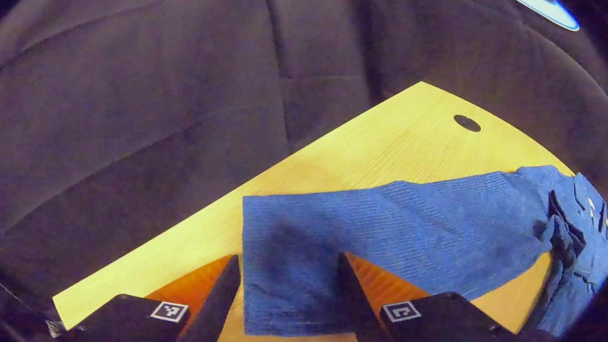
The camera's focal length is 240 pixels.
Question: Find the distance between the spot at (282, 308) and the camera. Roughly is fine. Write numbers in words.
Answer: One hundred forty-two millimetres

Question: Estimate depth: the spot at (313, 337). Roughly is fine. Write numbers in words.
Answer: One hundred twenty-four millimetres

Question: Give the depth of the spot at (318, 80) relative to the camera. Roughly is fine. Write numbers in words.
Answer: Five hundred fifty-seven millimetres

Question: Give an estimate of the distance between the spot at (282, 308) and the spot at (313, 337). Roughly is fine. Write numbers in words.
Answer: Thirty-five millimetres

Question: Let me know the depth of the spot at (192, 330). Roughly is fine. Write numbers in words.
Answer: Sixty-three millimetres

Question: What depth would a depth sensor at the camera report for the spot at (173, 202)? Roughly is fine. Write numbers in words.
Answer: Five hundred thirty-eight millimetres

